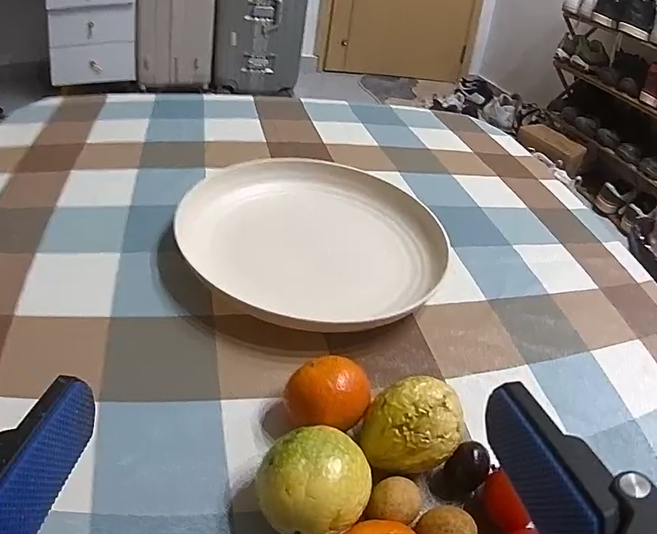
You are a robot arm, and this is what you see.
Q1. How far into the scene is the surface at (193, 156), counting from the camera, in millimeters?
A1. Close to 452 mm.

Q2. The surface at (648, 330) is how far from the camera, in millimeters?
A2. 345 mm or so.

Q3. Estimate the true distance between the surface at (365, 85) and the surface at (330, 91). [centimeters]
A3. Straight line: 26.9 cm.

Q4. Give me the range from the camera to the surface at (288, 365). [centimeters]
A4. It's about 26.9 cm away.

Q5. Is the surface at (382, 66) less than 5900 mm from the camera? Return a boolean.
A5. true

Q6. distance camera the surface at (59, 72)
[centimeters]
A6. That's 152.5 cm.

